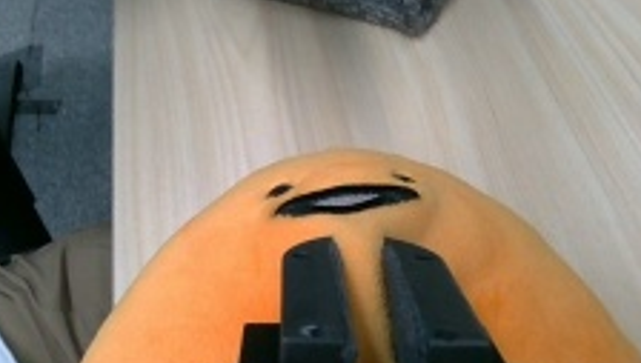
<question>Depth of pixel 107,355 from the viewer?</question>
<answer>9 centimeters</answer>
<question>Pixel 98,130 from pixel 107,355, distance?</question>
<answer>123 centimeters</answer>
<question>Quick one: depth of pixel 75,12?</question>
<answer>149 centimeters</answer>
